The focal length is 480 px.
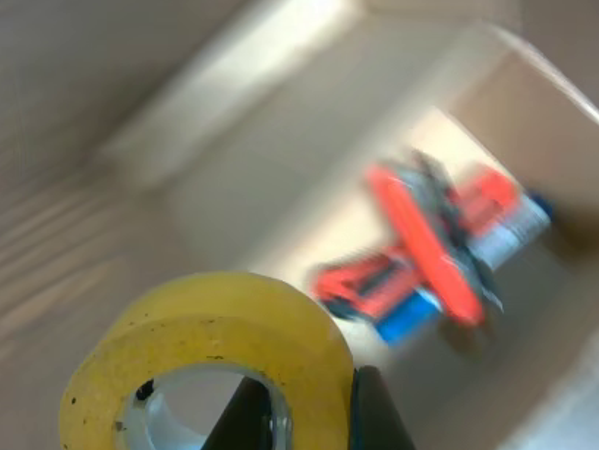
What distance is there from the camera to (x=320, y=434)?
0.08 metres

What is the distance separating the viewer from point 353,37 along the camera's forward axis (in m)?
0.34

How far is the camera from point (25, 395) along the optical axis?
11.88 inches

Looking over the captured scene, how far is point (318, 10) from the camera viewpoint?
0.34m

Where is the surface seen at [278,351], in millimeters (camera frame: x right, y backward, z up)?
(-3, -78, -21)

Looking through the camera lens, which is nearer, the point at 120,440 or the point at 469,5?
the point at 120,440

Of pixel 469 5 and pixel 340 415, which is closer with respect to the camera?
pixel 340 415

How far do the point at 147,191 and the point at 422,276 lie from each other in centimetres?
18.9

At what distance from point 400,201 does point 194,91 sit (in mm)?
160

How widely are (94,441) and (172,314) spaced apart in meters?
0.03

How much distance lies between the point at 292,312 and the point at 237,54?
0.928ft

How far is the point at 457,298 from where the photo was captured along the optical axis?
11.11 inches

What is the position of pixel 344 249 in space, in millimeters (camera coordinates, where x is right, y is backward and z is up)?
(30, -317, -17)

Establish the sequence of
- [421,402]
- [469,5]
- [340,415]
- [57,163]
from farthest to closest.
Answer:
1. [469,5]
2. [57,163]
3. [421,402]
4. [340,415]

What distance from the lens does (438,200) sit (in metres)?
0.31

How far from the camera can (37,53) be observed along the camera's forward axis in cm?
33.3

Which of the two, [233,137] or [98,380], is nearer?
[98,380]

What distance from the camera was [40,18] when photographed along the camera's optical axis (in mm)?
336

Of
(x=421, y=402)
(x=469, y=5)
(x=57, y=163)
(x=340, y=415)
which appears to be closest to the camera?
(x=340, y=415)

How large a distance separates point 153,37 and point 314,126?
0.430 ft

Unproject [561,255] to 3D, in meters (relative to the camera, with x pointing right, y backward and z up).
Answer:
(0.174, -0.313, -0.020)

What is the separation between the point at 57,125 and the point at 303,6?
0.19 m

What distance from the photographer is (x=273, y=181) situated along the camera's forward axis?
0.32m
